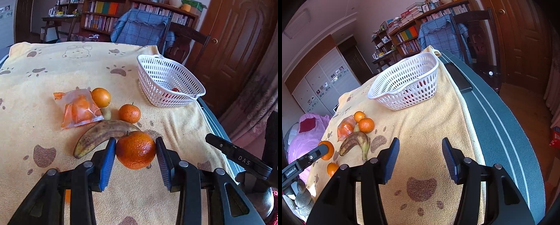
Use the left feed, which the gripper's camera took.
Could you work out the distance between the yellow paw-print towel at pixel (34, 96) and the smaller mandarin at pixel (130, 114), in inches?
8.5 inches
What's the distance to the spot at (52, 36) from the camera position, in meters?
1.982 meters
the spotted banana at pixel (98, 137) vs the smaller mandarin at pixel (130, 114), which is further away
the smaller mandarin
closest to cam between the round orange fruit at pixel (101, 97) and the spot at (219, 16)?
the round orange fruit at pixel (101, 97)
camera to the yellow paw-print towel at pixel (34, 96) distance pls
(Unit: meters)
0.204 meters
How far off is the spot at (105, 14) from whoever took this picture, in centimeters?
127.9 centimeters
